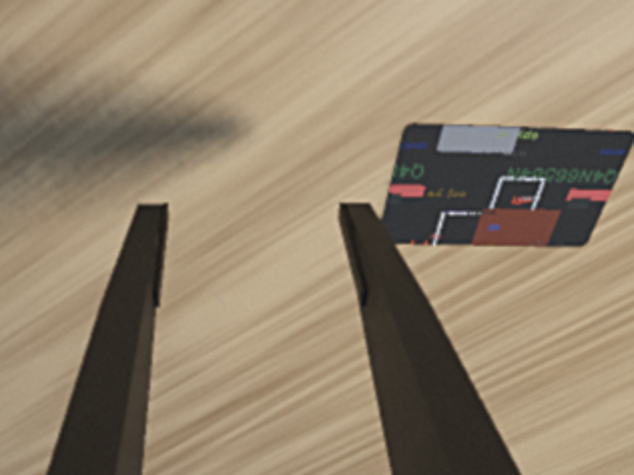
the card at (x=502, y=185) observed depth	246 mm.
the point at (x=59, y=401) observed depth	287 mm.
the point at (x=590, y=13) observed depth	207 mm.
the point at (x=253, y=185) observed depth	228 mm.
